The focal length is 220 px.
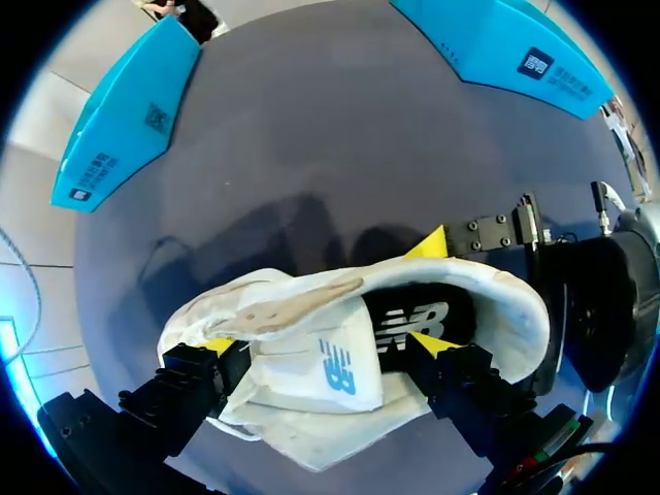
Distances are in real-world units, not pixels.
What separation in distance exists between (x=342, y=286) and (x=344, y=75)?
24.0cm

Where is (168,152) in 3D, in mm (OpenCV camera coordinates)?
(-229, -144, 226)

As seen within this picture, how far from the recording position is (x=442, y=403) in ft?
0.20

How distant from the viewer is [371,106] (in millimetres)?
183

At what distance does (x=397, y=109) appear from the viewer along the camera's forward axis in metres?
0.18

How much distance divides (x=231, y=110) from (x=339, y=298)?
263mm

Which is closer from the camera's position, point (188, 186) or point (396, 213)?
point (396, 213)

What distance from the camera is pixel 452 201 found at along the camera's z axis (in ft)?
0.55

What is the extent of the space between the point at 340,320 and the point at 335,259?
0.276ft

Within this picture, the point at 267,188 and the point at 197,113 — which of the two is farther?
the point at 197,113

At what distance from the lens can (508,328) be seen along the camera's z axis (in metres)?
0.07

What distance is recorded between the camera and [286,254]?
0.618ft

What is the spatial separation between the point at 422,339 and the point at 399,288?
47 millimetres

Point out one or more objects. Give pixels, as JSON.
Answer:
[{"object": "tongue", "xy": [321, 361]}]

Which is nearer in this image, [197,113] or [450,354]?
[450,354]

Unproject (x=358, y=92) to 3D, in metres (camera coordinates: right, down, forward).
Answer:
(0.032, -0.172, 0.187)

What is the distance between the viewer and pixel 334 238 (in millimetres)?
182

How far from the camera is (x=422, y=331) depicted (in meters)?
0.13
